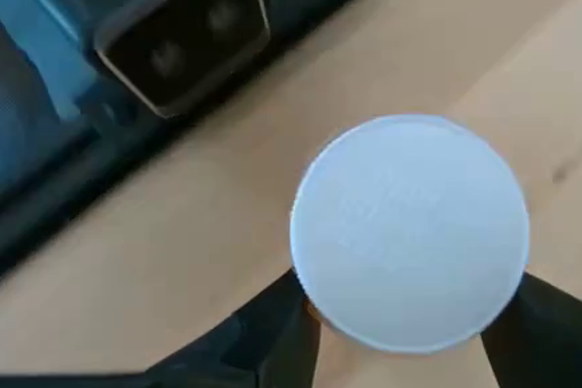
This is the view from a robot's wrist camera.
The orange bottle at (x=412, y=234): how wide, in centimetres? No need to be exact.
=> 4 cm
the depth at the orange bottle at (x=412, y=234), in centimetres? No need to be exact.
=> 8 cm
